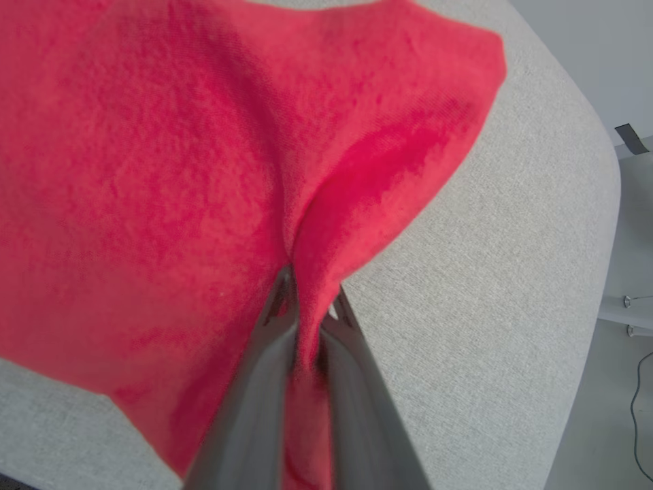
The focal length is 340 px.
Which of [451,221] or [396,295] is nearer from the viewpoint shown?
[396,295]

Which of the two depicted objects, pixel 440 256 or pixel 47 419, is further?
pixel 440 256

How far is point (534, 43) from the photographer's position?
325mm

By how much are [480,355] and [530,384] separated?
0.065m

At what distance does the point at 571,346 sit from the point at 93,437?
357mm

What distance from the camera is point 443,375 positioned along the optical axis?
0.226 metres

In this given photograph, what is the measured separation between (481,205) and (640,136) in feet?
1.629

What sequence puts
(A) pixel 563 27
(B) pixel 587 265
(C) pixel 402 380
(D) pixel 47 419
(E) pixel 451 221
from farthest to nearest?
(A) pixel 563 27 > (B) pixel 587 265 > (E) pixel 451 221 > (C) pixel 402 380 > (D) pixel 47 419

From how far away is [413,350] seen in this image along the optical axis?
215 millimetres

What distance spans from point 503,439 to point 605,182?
0.281 metres

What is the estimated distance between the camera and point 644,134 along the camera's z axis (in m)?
0.540

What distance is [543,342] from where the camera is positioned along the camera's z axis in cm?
28.0

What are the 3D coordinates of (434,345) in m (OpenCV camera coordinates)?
(0.069, 0.065, 0.223)

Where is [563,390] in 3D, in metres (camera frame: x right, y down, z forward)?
(0.199, 0.123, 0.294)

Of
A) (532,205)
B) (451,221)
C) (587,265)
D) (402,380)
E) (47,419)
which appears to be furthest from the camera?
(587,265)

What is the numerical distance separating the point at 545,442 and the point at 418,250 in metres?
0.201

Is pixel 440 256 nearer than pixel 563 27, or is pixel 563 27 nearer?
pixel 440 256

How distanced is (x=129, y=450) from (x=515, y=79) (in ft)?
1.230

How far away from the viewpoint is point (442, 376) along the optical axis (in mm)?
225

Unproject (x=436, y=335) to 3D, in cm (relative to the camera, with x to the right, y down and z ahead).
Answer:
(7.1, 5.9, 22.4)

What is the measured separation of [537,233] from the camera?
0.283 metres

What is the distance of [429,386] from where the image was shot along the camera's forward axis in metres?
0.220

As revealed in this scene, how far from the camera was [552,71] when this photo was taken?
13.13 inches
